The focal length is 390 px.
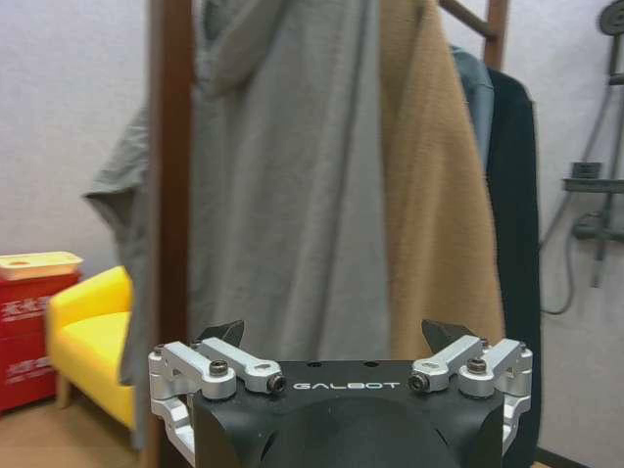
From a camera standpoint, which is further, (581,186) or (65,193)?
(65,193)

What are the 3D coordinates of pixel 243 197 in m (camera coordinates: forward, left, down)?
(0.343, 0.061, -0.033)

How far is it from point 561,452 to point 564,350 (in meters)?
0.349

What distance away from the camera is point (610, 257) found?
44.54 inches

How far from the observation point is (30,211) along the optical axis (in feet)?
4.624

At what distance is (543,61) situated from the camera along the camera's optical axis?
122.9 cm

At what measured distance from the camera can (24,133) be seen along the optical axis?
1367 mm

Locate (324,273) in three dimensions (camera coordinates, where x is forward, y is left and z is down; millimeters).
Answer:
(270, -9, 28)

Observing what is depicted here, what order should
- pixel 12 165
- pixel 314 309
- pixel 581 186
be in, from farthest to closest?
pixel 12 165
pixel 581 186
pixel 314 309

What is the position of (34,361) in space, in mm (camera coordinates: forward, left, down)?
(1368, 995, 459)

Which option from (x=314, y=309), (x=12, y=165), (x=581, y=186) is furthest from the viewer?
(x=12, y=165)

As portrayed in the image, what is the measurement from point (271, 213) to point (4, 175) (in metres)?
1.460

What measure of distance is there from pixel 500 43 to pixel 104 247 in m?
1.571

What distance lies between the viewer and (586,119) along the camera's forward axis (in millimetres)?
1163

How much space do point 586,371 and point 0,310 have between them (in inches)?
74.54

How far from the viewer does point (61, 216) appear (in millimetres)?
1475

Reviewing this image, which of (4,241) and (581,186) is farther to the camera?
(4,241)

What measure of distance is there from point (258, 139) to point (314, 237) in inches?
4.64

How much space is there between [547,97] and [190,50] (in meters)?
1.265

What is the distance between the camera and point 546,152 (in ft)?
4.066

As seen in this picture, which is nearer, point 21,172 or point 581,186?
point 581,186

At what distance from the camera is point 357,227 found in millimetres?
249

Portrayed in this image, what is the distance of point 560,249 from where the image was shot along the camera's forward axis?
121.8 centimetres
